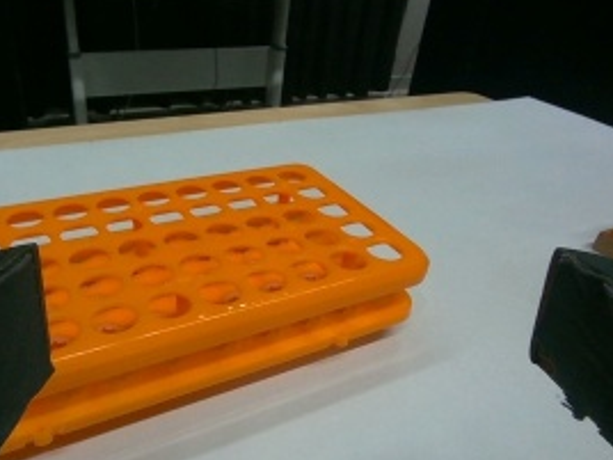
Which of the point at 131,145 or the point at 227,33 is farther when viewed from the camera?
the point at 227,33

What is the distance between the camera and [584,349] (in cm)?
8.2

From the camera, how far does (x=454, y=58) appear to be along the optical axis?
153.2 cm

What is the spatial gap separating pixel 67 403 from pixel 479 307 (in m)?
0.234

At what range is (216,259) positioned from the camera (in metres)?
0.230

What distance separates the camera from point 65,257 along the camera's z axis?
21.6 cm

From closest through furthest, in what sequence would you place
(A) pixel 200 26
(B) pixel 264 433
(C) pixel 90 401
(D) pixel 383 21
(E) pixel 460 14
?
(C) pixel 90 401 → (B) pixel 264 433 → (E) pixel 460 14 → (A) pixel 200 26 → (D) pixel 383 21

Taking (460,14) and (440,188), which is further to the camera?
(460,14)

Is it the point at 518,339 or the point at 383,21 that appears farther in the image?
the point at 383,21

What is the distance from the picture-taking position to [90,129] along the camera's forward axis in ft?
1.674

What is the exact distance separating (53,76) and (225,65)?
0.762 meters

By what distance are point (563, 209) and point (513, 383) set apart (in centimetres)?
23.3

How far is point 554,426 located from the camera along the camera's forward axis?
0.783 feet

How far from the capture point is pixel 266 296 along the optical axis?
211 millimetres

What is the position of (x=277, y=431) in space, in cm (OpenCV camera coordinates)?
(-1.3, 8.6, 21.0)

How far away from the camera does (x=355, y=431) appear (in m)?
0.217

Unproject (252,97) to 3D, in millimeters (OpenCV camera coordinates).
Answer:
(-274, -656, 2466)

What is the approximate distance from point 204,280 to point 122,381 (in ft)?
0.179

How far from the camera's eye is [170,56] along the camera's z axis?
1.749 meters

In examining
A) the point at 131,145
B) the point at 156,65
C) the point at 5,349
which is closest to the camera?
the point at 5,349

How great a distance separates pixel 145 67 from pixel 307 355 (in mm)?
1709

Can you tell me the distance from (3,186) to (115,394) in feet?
0.810

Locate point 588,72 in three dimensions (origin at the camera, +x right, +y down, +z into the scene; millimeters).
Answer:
(611, -345, 1181)
